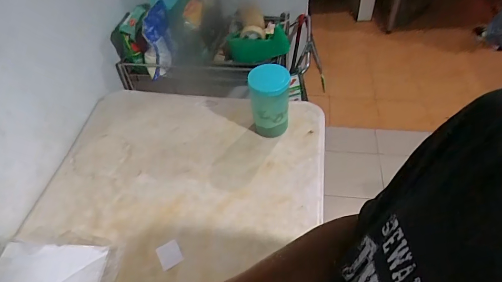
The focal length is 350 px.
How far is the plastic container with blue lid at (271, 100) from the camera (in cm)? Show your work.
Opposite edges: (268, 63), (268, 137)
Actual span ≈ 20.7 cm
Span in pixels = 137 − 63 = 74 px
Distance = focal length × actual span ÷ span in pixels = 350 × 20.7 ÷ 74 = 97.9 cm
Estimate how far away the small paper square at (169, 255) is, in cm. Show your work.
Opposite edges: (164, 244), (174, 266)
Actual span ≈ 5.6 cm
Span in pixels = √((174 − 164)² + (266 − 244)²) = 24 px
Distance = focal length × actual span ÷ span in pixels = 350 × 5.6 ÷ 24 = 81.7 cm
